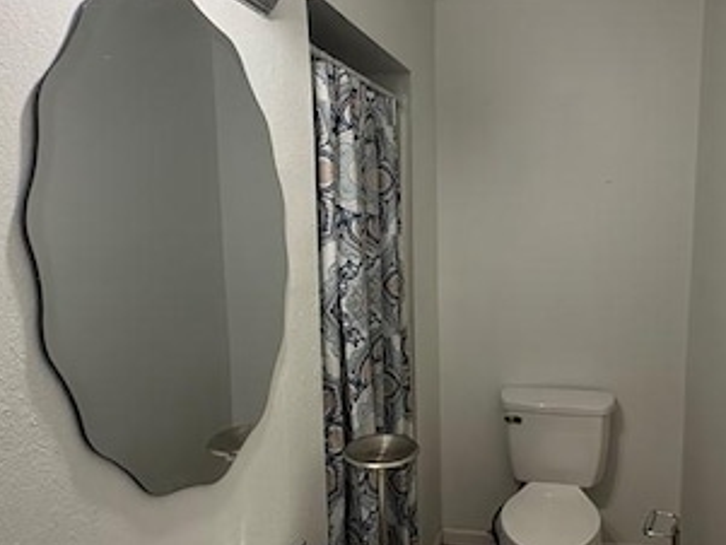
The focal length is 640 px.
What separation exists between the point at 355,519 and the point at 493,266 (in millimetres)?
1203

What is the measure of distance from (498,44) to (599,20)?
39cm

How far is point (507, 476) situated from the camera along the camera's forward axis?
2.63m

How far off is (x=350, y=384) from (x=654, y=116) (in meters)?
1.56

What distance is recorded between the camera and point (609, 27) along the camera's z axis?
7.66 feet

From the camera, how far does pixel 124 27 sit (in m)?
0.89

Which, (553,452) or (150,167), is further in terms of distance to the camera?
(553,452)

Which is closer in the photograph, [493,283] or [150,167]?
[150,167]

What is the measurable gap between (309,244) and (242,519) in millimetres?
582

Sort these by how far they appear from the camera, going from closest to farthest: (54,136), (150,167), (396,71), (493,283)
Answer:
1. (54,136)
2. (150,167)
3. (396,71)
4. (493,283)

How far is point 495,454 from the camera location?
264 centimetres

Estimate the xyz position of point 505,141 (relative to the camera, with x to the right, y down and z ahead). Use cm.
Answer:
(58, -51, 249)

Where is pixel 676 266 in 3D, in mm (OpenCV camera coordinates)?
(1233, -20, 2343)

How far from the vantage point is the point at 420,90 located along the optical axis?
2363mm

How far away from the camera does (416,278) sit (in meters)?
2.36

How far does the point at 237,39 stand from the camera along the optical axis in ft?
3.80

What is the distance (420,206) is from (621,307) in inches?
35.1

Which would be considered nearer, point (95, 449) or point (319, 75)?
point (95, 449)

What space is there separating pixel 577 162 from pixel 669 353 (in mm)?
838

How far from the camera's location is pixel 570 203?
2.44 meters

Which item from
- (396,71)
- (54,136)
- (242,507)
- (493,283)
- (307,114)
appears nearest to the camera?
(54,136)

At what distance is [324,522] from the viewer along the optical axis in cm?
153

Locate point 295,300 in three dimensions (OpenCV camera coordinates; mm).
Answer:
(-130, 63, 1376)
